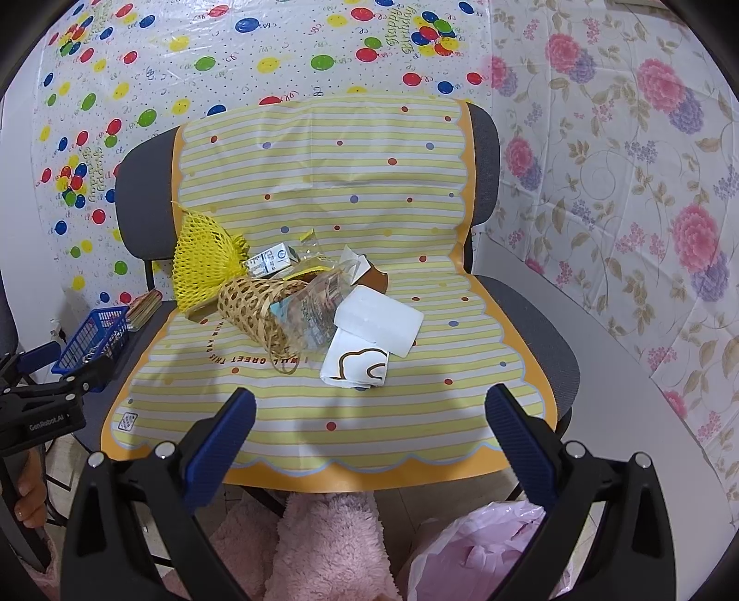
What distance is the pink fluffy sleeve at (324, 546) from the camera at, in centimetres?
about 23.5 cm

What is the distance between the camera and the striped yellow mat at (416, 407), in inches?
about 11.3 in

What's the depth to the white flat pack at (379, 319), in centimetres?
about 34.7 cm

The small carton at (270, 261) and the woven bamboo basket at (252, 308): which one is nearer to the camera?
the woven bamboo basket

